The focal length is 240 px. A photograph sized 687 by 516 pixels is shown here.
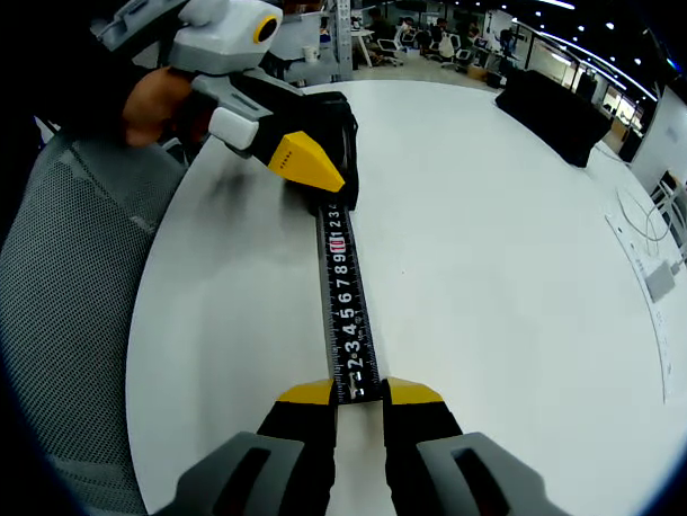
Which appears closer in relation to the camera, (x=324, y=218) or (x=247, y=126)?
(x=247, y=126)

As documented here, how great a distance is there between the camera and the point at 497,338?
0.413ft

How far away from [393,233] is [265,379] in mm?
134

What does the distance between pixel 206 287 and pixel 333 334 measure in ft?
0.36

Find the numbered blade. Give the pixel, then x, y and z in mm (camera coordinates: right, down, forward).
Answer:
(341, 288), at (-1, 18, 139)

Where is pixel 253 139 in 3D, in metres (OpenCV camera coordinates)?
(-0.058, -0.076, 0.133)

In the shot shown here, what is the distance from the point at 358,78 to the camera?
2.58 meters

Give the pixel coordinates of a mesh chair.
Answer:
(62, 330)

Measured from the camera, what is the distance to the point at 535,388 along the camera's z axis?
4.01 inches

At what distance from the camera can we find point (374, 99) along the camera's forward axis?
34.0cm

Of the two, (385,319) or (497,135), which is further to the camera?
(497,135)

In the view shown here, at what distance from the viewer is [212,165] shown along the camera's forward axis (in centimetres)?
26.5

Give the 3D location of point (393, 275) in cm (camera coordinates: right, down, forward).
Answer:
(3.3, 1.2, 15.7)

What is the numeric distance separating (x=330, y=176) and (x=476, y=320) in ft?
0.43

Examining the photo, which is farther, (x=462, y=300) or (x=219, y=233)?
(x=219, y=233)

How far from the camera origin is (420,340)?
132mm

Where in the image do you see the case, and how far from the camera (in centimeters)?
[330, 125], 14.6 centimeters

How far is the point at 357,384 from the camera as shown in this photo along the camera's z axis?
10.9cm

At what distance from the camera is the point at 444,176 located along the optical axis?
0.21 metres

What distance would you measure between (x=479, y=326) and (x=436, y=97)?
0.42 m
